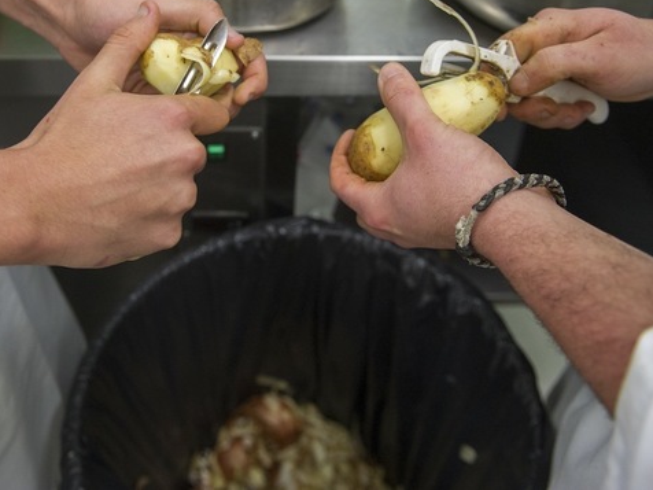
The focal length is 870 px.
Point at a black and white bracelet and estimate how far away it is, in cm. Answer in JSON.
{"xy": [490, 201], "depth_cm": 54.6}
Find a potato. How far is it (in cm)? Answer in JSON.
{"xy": [445, 102], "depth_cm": 64.0}
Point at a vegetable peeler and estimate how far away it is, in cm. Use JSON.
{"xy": [506, 67], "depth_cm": 66.2}
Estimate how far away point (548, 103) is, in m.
0.711
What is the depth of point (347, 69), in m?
0.801
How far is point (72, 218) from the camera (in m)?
0.531
